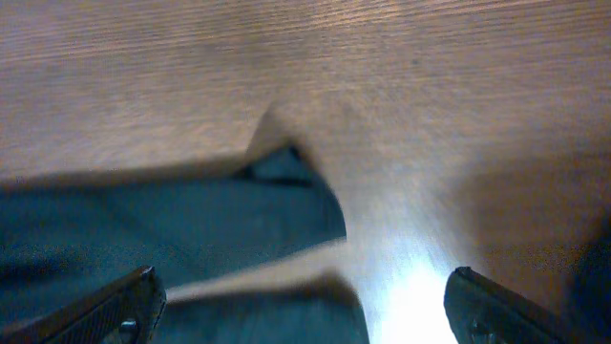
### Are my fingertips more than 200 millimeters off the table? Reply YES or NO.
NO

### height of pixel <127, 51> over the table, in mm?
0

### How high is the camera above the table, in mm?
192

